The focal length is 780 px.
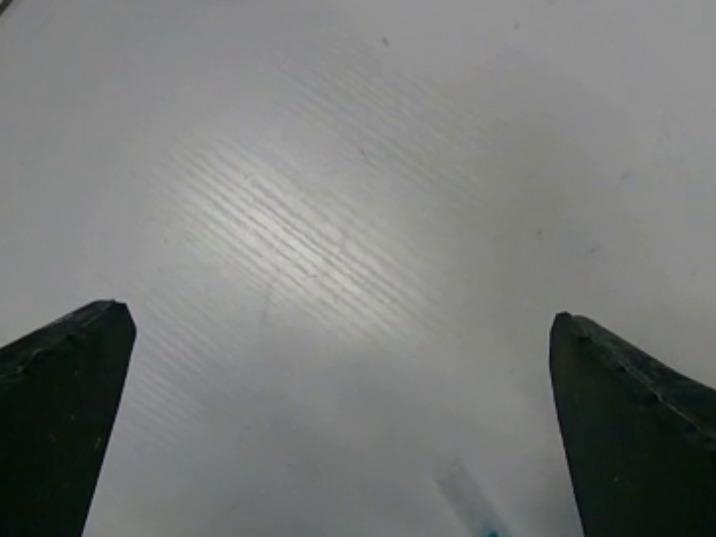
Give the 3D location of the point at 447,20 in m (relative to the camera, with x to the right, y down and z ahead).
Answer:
(0.043, -0.119, 0.370)

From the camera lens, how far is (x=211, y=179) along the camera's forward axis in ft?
1.172

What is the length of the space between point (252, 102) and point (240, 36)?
0.032m

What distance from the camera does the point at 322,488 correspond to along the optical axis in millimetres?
350

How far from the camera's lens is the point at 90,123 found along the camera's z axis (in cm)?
35.6

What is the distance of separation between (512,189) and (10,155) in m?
0.231

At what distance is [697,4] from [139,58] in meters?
0.273

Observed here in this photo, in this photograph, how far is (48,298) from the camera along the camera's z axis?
0.349 metres

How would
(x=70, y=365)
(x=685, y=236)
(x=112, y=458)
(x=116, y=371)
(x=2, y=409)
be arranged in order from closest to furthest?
1. (x=2, y=409)
2. (x=70, y=365)
3. (x=116, y=371)
4. (x=112, y=458)
5. (x=685, y=236)

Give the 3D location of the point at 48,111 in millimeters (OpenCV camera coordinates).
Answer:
(-142, -72, 355)

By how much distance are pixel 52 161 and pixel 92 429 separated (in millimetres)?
251

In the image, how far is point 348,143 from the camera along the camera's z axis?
0.362m

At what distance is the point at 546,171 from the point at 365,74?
3.82 inches

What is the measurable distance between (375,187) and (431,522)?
0.153m

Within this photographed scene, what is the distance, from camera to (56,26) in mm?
358

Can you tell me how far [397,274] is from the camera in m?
0.359

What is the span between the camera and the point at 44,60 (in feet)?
1.171

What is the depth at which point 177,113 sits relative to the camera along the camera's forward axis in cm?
35.8

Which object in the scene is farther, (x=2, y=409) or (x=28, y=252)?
(x=28, y=252)

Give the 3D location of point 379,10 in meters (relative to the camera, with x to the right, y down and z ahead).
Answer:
(0.010, -0.123, 0.368)

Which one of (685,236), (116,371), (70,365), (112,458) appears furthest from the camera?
(685,236)

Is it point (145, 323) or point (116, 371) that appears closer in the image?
point (116, 371)

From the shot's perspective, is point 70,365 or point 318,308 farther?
point 318,308
